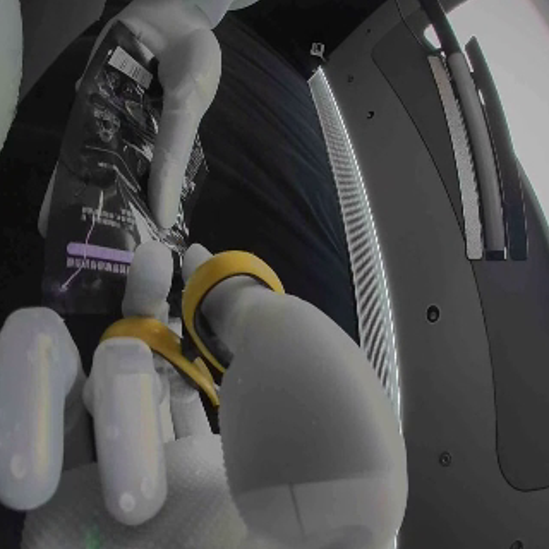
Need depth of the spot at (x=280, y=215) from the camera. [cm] ~116.9 cm
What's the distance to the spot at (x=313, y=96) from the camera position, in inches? ~92.4 in
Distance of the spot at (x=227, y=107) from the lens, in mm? ~1127 mm
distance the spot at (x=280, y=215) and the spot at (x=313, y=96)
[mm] ~1821 mm
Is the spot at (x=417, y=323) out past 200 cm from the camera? no
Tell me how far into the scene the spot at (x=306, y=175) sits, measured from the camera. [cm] ~154.6 cm
